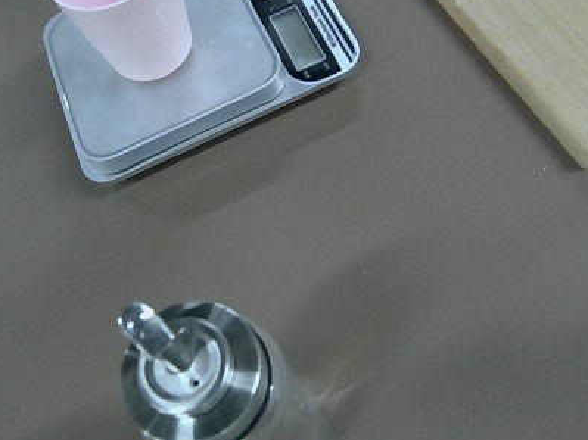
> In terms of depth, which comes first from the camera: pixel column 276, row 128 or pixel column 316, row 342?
Pixel column 316, row 342
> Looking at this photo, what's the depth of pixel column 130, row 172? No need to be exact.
Approximately 0.45 meters
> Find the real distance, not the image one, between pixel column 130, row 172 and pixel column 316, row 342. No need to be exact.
Approximately 0.17 meters
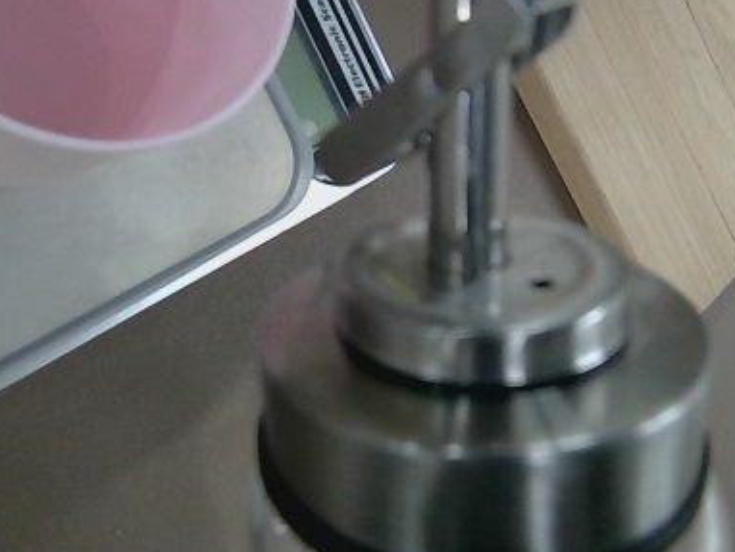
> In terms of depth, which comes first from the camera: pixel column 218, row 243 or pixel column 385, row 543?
Pixel column 385, row 543
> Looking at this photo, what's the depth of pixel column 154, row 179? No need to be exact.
Approximately 0.24 meters
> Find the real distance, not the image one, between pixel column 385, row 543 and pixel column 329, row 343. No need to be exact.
Approximately 0.04 meters
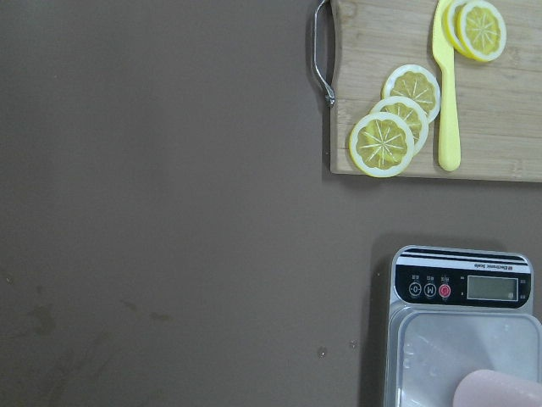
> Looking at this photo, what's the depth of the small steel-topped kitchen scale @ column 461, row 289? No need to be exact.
Approximately 0.36 meters
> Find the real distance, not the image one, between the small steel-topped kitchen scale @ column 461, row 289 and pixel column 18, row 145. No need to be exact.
Approximately 0.40 meters
